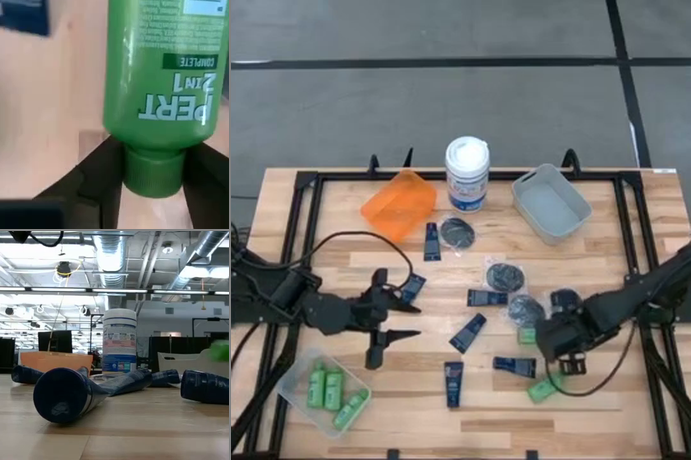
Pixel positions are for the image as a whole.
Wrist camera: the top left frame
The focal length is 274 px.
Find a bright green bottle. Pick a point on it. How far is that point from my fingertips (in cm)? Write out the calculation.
Where the fingertips would meet: pixel (152, 145), depth ~ 10.9 cm
Bright green bottle: pixel (167, 47), depth ~ 7.4 cm
Ahead = object depth - fingertip depth = 7.4 - 10.9 = -3.5 cm
Right of the fingertips ~ 0.1 cm
Down from the fingertips ~ -3.3 cm
Distance = sqrt(ahead**2 + right**2 + down**2) = sqrt((-3.5)**2 + 0.1**2 + (-3.3)**2) = 4.8 cm
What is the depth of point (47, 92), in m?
0.14
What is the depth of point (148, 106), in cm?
7.9
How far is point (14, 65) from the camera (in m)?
0.13
